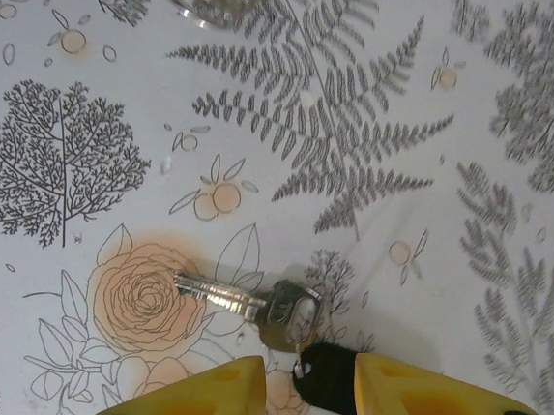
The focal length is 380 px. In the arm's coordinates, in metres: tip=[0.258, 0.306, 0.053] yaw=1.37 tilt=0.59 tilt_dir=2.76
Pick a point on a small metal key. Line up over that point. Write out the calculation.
Small metal key: pixel (247, 302)
Going straight down, the gripper lands at: (296, 347)
Offset right in the image: about -0.018 m
Offset up in the image: about 0.016 m
Image right, in the arm's axes = (cos(yaw), sin(yaw)) = (cos(1.37), sin(1.37)) = (0.199, 0.980)
Image up, in the arm's axes = (-sin(yaw), cos(yaw)) = (-0.980, 0.199)
Move = offset right * image right + offset up * image up = -0.018 * (0.199, 0.980) + 0.016 * (-0.980, 0.199) = (-0.019, -0.014) m
Goal = tip + move = (0.258, 0.306) + (-0.019, -0.014) = (0.239, 0.292) m
Length of the move = sqrt((-0.019)^2 + (-0.014)^2) = 0.024 m
Already lined up (within 0.02 m)? 0.024 >= 0.02, so no
